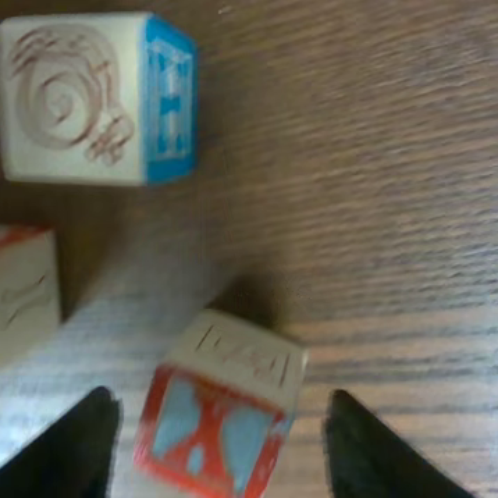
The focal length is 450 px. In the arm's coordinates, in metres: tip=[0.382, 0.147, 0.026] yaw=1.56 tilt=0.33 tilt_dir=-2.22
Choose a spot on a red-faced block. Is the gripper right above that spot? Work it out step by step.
Red-faced block: at (216, 415)
Going straight down, the gripper lands at: (221, 403)
Error right in the image ≈ -0.001 m
Error up in the image ≈ -0.003 m
Image right, in the arm's axes = (cos(yaw), sin(yaw)) = (cos(1.56), sin(1.56)) = (0.011, 1.000)
Image up, in the arm's axes = (-sin(yaw), cos(yaw)) = (-1.000, 0.011)
Move = error right * image right + error up * image up = -0.001 * (0.011, 1.000) + (-0.003) * (-1.000, 0.011) = (0.003, -0.001) m
New position = tip + move = (0.382, 0.147) + (0.003, -0.001) = (0.385, 0.146) m
Distance to move = sqrt(0.003^2 + (-0.001)^2) = 0.003 m
Lined up (within 0.02 m)? 0.003 < 0.02, so yes
